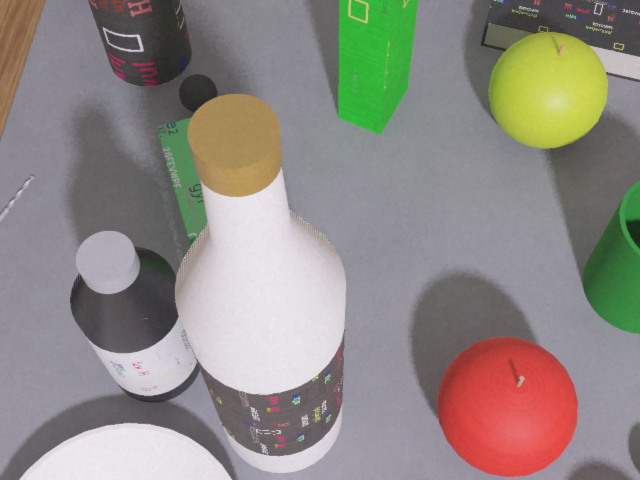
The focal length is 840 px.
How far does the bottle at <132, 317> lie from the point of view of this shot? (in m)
0.446 m
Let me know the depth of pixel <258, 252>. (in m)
0.315 m
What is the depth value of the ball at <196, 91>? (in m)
0.629 m
